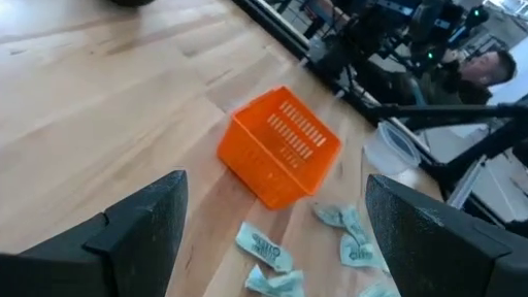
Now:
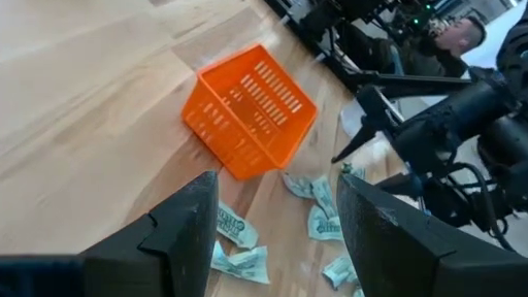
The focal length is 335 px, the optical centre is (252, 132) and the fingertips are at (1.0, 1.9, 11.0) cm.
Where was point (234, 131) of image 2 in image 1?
[265, 163]
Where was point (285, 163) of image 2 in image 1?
[314, 191]
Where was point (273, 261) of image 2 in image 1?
[309, 285]
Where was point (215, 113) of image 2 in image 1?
[247, 148]
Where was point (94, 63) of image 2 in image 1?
[142, 110]
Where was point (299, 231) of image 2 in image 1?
[332, 258]
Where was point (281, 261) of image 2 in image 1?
[316, 285]
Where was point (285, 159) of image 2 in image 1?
[314, 187]
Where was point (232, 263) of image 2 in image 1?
[271, 285]
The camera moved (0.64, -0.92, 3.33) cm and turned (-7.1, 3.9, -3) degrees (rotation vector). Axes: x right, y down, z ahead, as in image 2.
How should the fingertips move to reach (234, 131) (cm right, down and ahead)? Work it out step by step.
In image 1: (265, 163)
Lens distortion: small, but the parallax is too slight for a reliable depth
Depth by eye ≈ 30.1 cm
Right of the camera = (x − centre x) × depth ÷ focal length = (234 − 252) × 30.1 ÷ 335 = -1.6 cm
Down from the camera = (y − centre y) × depth ÷ focal length = (131 − 132) × 30.1 ÷ 335 = -0.1 cm
Offset = (right, down, depth) − fingertips = (-1.6, -0.1, 30.1) − (1.0, 1.9, 11.0) = (-2.6, -2.0, 19.1) cm
Between the fingers? no
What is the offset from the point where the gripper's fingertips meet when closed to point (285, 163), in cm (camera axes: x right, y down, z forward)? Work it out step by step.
In image 1: (314, 191)
Lens distortion: small
With the camera's turn undone = (314, 191) rotated by (7.1, -3.9, 3) degrees = (288, 151)
Parallax in y = 151 − 163 = -12 px
Pixels from centre = 151 − 132 = 19 px
Depth = (focal length × move down − pixels from centre × move ahead) ÷ parallax = (335 × (-0.92) − 19 × 3.33) ÷ (-12) = (-308.2 − 63.27) ÷ (-12) = -371.47 ÷ (-12) = 31.0 cm
Right of the camera = (x − centre x) × depth ÷ focal length = (285 − 252) × 31.0 ÷ 335 = 3.1 cm
Down from the camera = (y − centre y) × depth ÷ focal length = (163 − 132) × 31.0 ÷ 335 = 2.9 cm
Offset = (right, down, depth) − fingertips = (3.1, 2.9, 31.0) − (1.0, 1.9, 11.0) = (2.1, 1.0, 20.0) cm
Between the fingers? no
